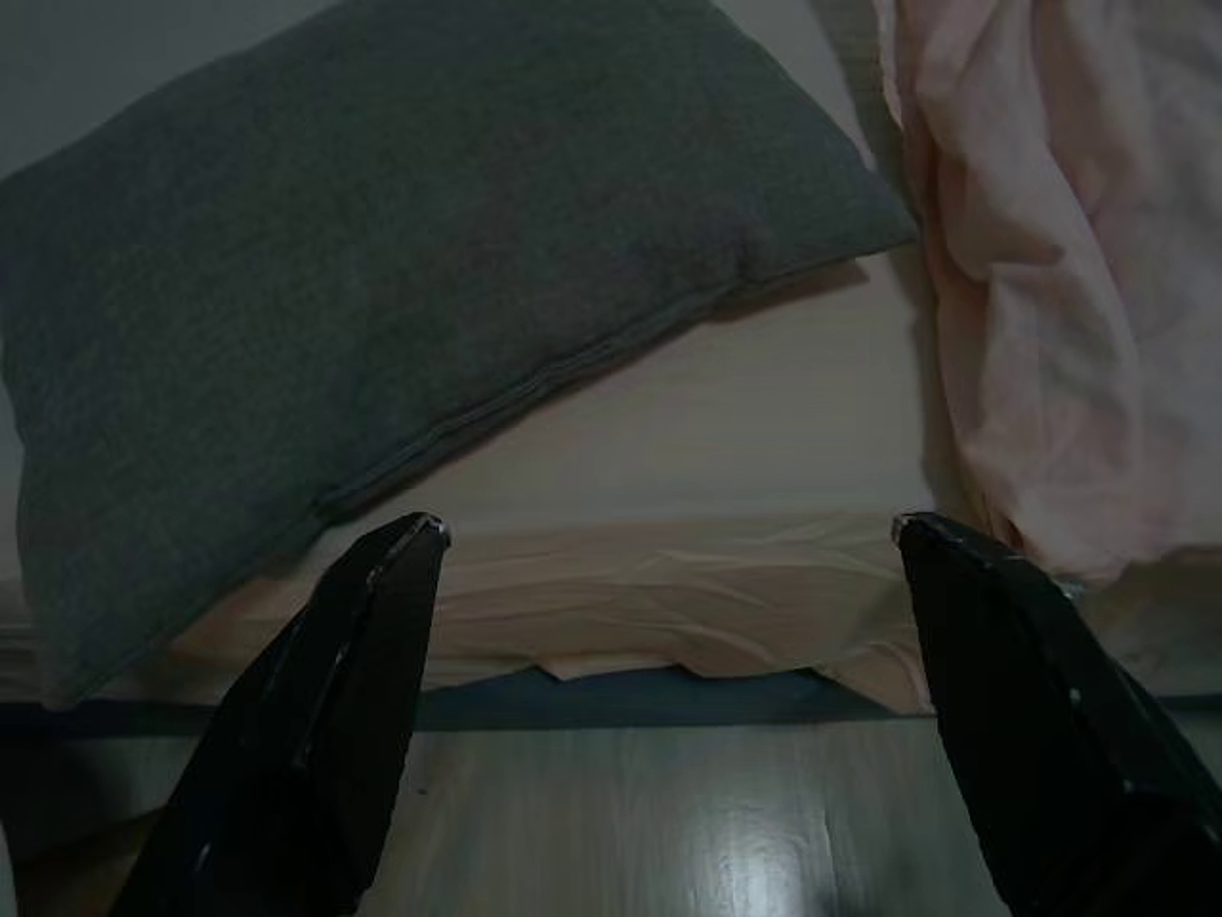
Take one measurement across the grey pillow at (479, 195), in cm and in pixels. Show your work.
True span ~ 37.5 cm
Edge pixels: (23, 448), (755, 43)
Span in pixels = sqrt((755 - 23)**2 + (448 - 43)**2) = 837 px
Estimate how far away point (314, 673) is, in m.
0.073
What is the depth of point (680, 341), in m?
0.395
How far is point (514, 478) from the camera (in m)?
0.369
